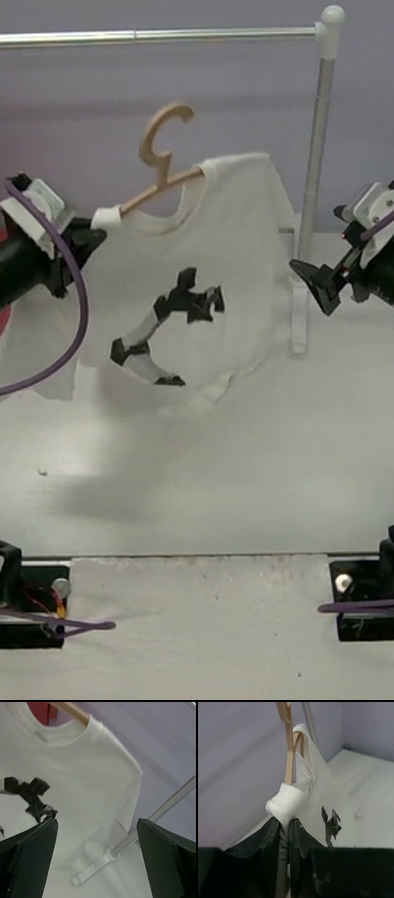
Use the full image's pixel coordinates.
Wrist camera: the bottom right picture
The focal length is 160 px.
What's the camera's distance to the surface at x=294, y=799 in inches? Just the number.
5.3

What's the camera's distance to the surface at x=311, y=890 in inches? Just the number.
1.5

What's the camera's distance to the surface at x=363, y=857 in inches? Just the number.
1.3

